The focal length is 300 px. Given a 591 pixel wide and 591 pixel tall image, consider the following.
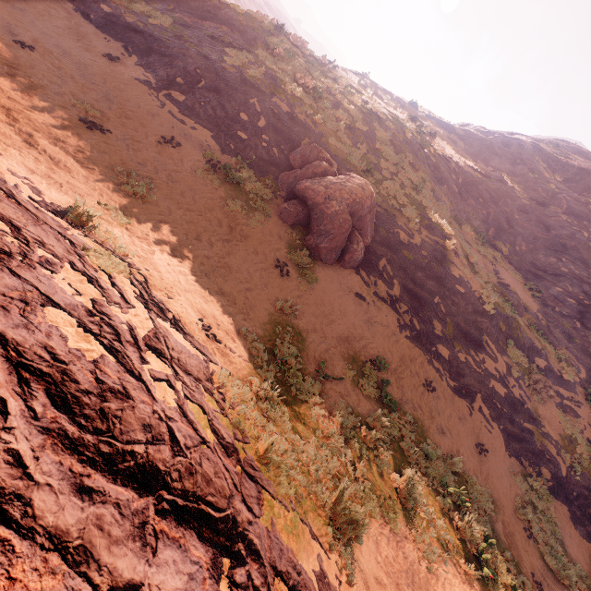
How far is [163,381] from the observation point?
324cm

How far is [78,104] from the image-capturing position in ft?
28.3

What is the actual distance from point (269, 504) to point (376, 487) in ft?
12.2

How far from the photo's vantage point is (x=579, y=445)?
41.4ft

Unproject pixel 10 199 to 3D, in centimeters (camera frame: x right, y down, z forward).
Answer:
(-381, -129, 395)

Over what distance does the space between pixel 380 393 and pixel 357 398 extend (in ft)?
3.46

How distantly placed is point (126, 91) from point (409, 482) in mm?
15465

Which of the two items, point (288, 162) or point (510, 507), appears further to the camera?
point (288, 162)

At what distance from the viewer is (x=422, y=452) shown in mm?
8102

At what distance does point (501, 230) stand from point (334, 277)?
18627 mm

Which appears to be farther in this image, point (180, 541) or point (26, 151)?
point (26, 151)

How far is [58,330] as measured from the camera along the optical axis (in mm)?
2430

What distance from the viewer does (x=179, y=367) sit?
3.83 meters

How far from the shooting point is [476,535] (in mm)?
7172

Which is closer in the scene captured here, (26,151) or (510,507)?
(26,151)

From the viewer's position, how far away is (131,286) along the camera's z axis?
4520 mm

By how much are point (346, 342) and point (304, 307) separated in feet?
5.78

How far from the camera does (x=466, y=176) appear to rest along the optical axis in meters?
24.1

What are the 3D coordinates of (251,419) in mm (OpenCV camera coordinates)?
(-654, 1852, 4406)

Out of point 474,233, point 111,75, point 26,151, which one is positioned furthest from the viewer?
point 474,233

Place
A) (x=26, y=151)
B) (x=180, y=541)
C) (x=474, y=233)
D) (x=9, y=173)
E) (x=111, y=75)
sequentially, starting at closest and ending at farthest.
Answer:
(x=180, y=541)
(x=9, y=173)
(x=26, y=151)
(x=111, y=75)
(x=474, y=233)

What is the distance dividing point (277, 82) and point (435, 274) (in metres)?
12.6

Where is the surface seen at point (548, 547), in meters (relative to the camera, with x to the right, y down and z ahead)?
(7.81, 7.76, 9.11)
